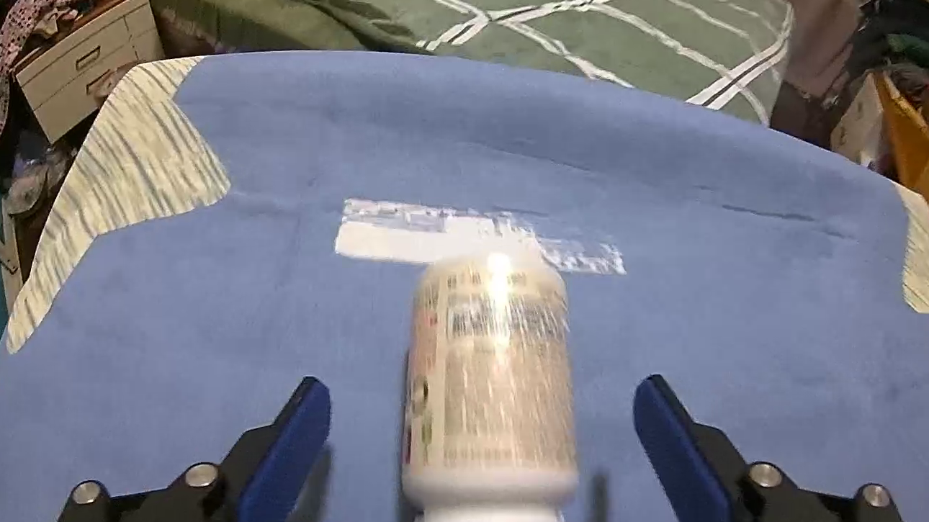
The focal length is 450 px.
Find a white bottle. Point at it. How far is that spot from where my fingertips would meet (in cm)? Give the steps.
Where the fingertips would meet: at (476, 385), depth ~ 13.1 cm
White bottle: at (490, 443), depth ~ 8.4 cm
Forward = object depth - fingertip depth = 8.4 - 13.1 = -4.7 cm
Right of the fingertips ~ 0.3 cm
Down from the fingertips ~ 0.0 cm
Straight-line distance = sqrt(forward**2 + right**2 + down**2) = sqrt((-4.7)**2 + 0.3**2 + 0.0**2) = 4.7 cm
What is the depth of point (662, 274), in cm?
16.0
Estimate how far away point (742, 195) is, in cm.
17.5
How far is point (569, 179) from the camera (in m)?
0.170
